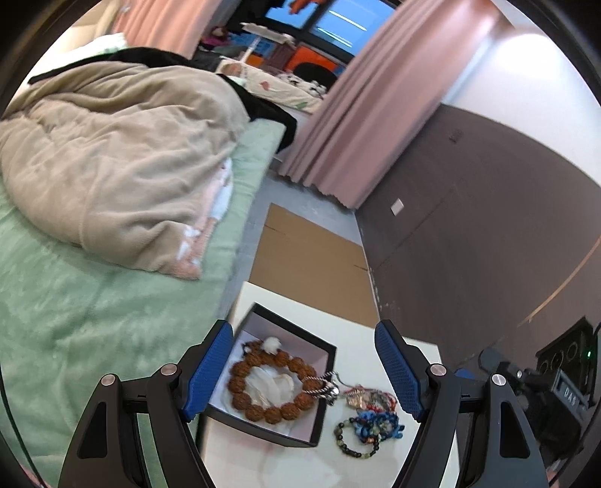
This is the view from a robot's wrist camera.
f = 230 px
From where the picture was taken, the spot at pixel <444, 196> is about 3 ft away.
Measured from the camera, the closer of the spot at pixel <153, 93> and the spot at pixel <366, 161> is the spot at pixel <153, 93>.
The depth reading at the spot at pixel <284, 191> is 5 ft.
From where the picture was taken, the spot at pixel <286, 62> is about 5 ft away.
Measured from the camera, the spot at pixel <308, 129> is 4 ft away.
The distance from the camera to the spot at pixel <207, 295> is 1 ft.
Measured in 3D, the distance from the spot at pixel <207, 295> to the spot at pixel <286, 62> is 8 ft.
